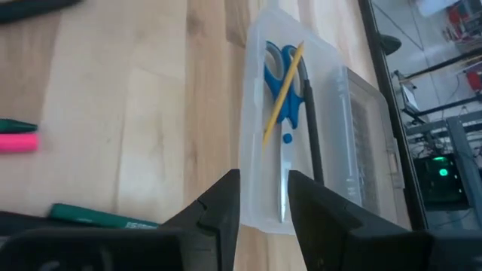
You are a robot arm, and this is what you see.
wrist-cam fingertip alignment to the yellow pencil @ 283,95: right 3.0cm / up 0.9cm
fingers to the yellow pencil @ 283,95 forward along the gripper's pointing direction: 14.8cm
